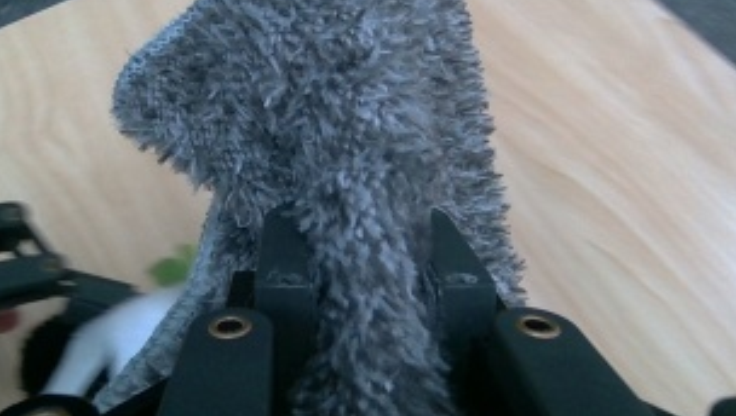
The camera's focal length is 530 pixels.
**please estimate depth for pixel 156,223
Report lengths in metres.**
0.257 m.

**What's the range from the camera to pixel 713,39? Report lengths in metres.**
1.182 m.

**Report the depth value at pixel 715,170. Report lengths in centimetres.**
29.0 cm.

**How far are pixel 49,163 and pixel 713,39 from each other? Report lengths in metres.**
1.315 m.

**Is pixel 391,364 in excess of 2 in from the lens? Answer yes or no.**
Yes.

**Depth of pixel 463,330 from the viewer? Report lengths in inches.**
3.1 in.

